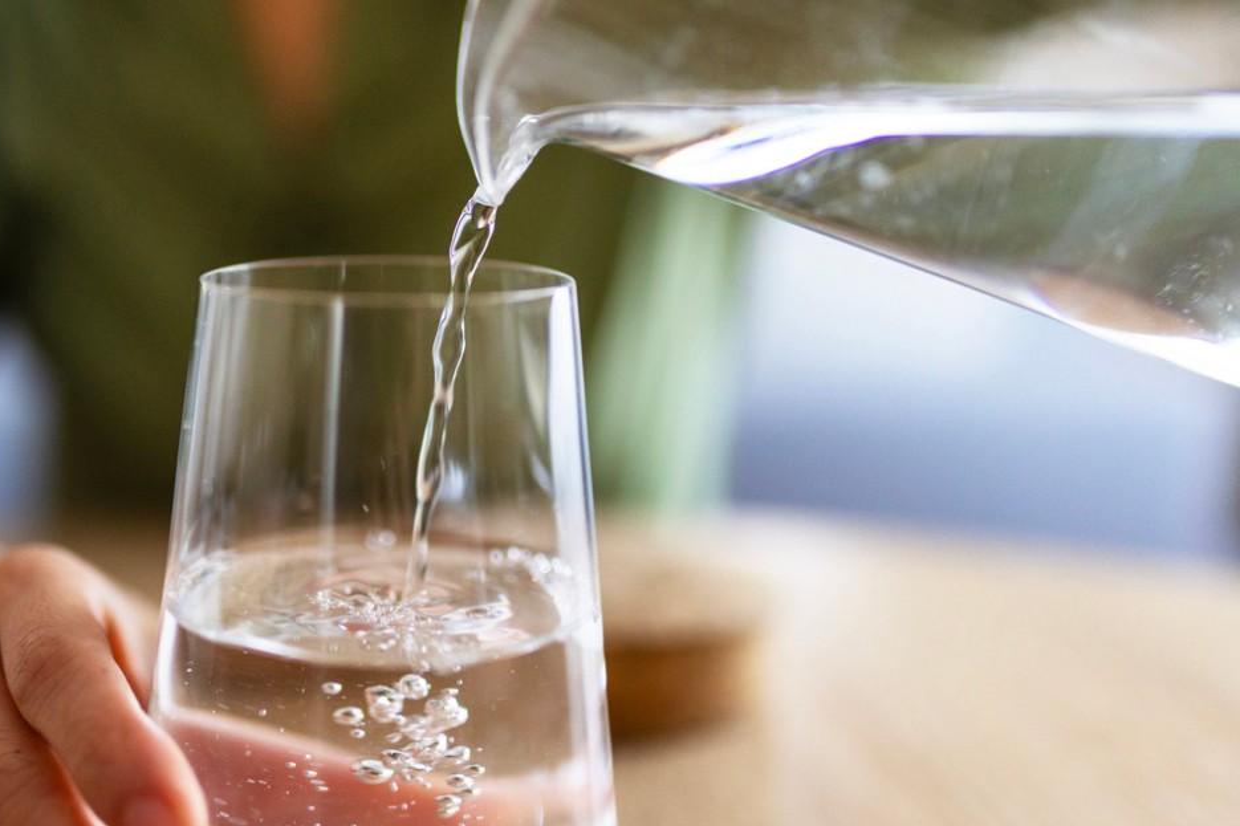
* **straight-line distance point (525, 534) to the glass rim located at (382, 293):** 52 millimetres
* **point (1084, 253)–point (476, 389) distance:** 107 millimetres
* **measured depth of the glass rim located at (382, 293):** 400 millimetres
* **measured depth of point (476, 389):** 385 millimetres
